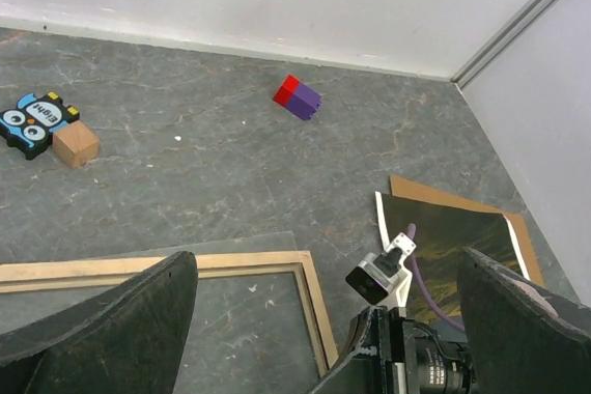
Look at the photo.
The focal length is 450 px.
The true width of the small wood cube is 40 mm.
